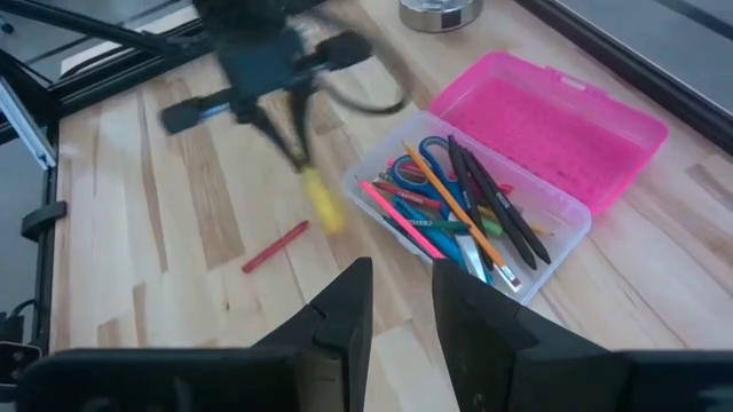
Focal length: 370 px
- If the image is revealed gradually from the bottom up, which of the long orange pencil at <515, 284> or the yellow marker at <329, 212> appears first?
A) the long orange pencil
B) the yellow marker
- A)
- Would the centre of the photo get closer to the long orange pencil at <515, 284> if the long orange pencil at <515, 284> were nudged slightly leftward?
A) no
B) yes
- B)
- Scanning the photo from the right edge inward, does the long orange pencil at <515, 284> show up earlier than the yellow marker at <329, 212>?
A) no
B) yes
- B)
